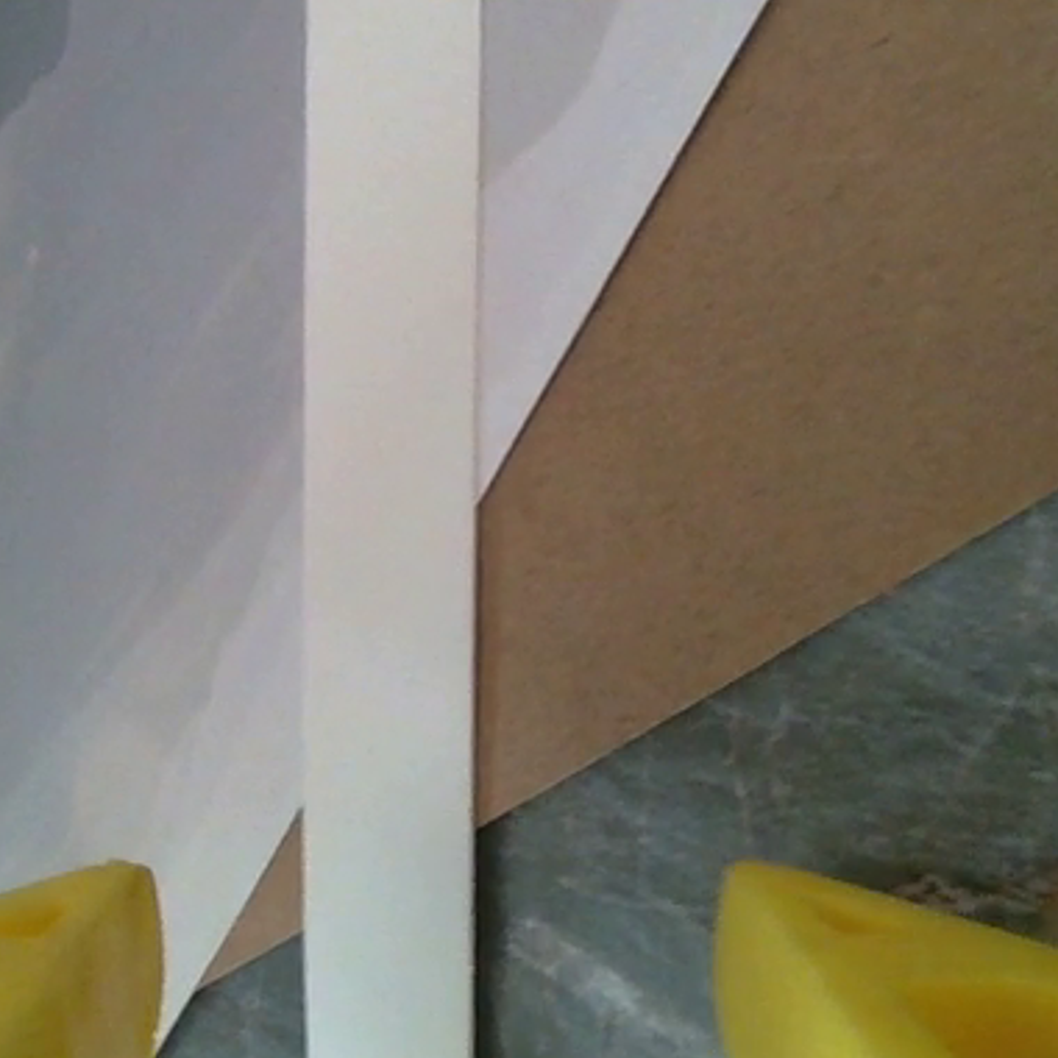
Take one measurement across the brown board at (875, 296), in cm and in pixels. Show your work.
Physical size: about 4.6 cm
Edges: (739, 65), (1004, 516)
Size in the image = sqrt((1004 - 739)^2 + (516 - 65)^2) = 523 px
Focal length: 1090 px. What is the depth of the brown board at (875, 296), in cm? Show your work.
Distance from the camera = focal length * physical size / size in the image = 1090 * 4.6 / 523 = 9.6 cm
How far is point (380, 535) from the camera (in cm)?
12.5
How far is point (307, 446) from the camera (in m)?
0.13
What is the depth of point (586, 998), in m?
0.11
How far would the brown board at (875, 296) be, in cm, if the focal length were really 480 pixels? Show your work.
Distance from the camera = focal length * physical size / size in the image = 480 * 4.6 / 523 = 4.2 cm
